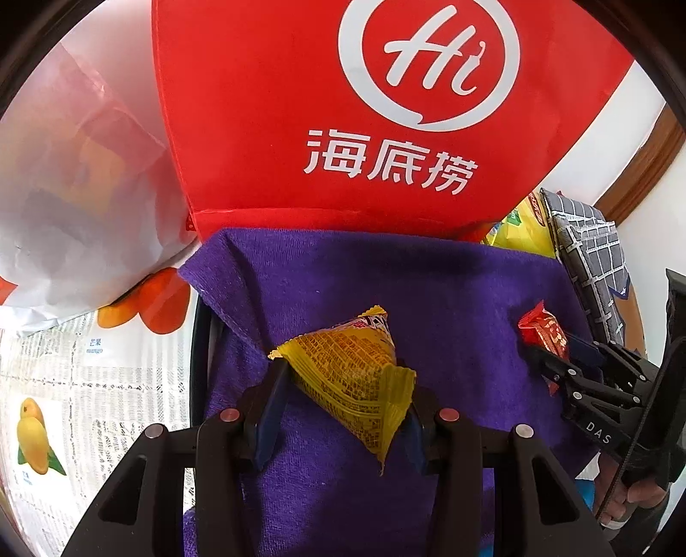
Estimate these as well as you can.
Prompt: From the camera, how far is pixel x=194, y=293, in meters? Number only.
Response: 0.160

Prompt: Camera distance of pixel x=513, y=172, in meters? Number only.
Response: 0.123

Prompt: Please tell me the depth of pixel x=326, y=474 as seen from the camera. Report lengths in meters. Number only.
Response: 0.122

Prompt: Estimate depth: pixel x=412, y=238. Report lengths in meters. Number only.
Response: 0.169

